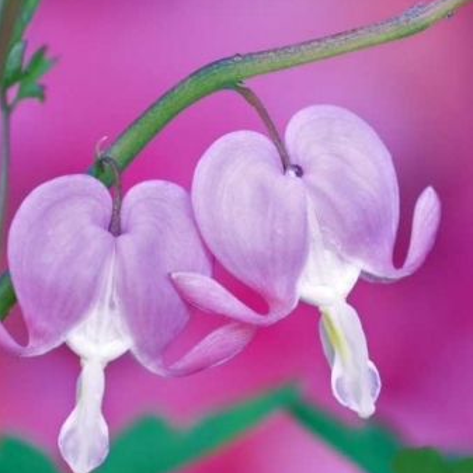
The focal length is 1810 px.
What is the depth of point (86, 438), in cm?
16.3
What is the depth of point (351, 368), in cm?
16.7
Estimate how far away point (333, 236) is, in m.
0.169
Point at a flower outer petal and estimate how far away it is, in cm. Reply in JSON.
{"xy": [253, 216], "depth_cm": 16.4}
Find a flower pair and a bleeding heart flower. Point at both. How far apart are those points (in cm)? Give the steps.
Flower pair: pixel (174, 261), depth: about 16.6 cm
Bleeding heart flower: pixel (308, 232), depth: about 16.5 cm
Gap across the image: about 1.2 cm
Depth gap = 16.6 - 16.5 = 0.1 cm
Total distance = sqrt(gap across the image^2 + depth gap^2) = sqrt(1.2^2 + 0.1^2) = 1.2 cm
